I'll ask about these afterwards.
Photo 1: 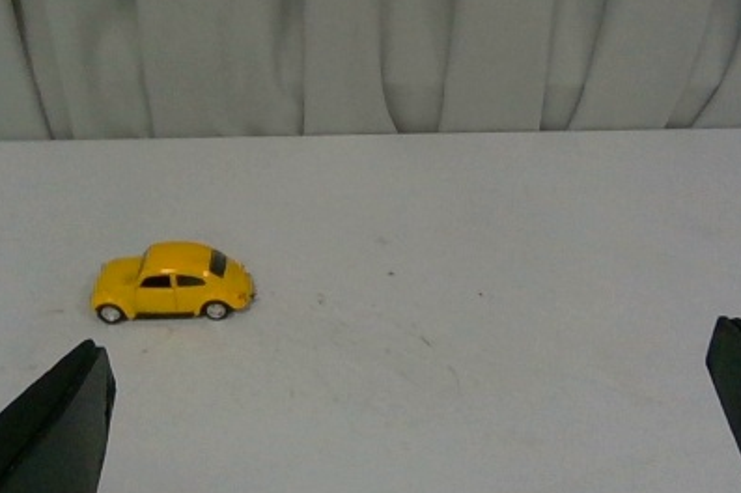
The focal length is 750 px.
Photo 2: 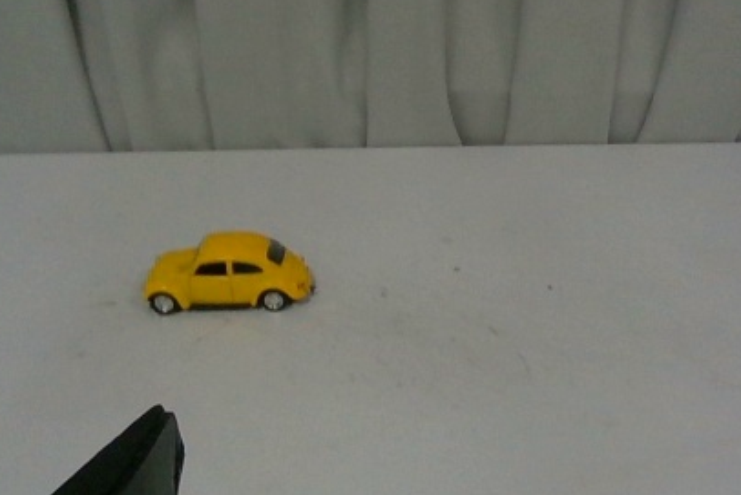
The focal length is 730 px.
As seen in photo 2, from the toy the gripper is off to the right.
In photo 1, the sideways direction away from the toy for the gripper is right.
